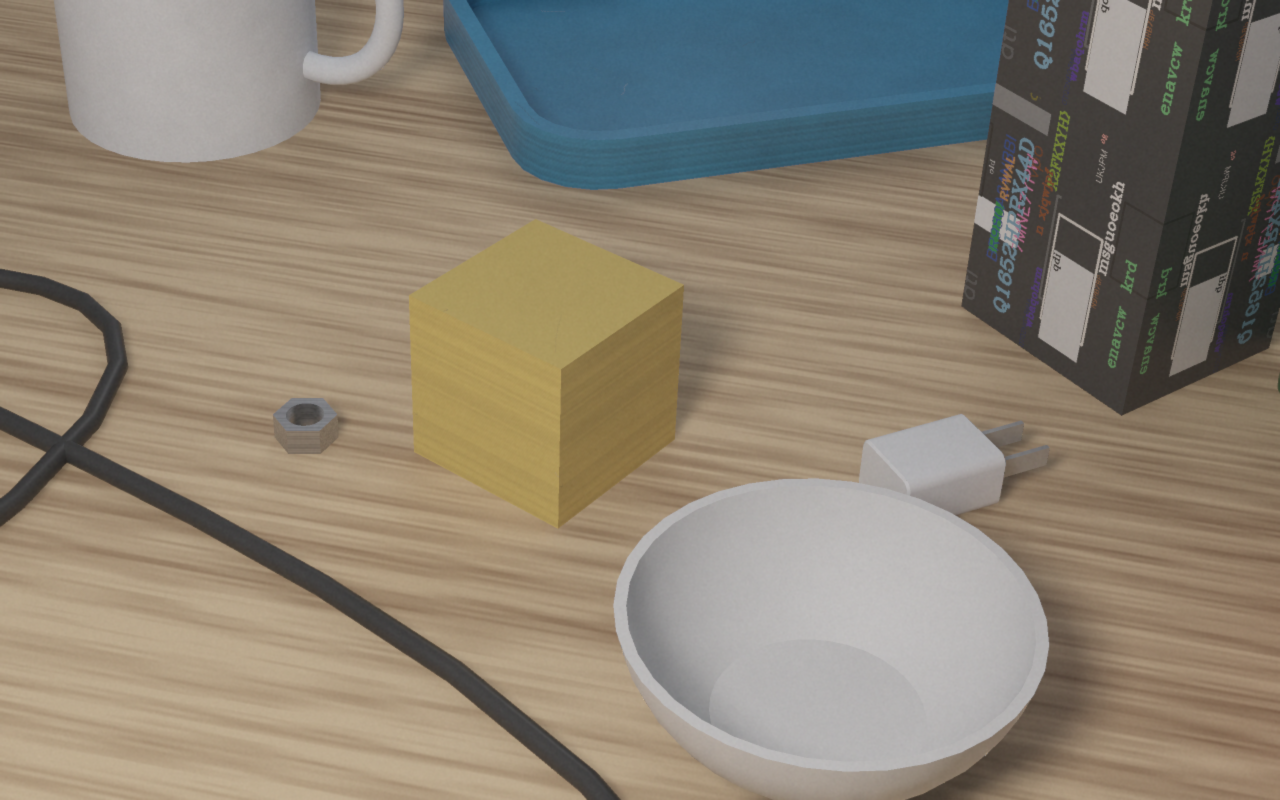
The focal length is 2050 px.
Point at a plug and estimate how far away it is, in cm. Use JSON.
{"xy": [948, 462], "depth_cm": 56.8}
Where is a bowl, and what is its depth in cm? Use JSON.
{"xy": [829, 638], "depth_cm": 52.8}
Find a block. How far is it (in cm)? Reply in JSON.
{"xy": [545, 369], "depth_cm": 53.9}
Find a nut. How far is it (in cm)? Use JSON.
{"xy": [305, 426], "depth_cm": 58.7}
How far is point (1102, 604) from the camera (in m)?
0.55
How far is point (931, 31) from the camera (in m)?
0.82
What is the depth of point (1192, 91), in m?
0.56
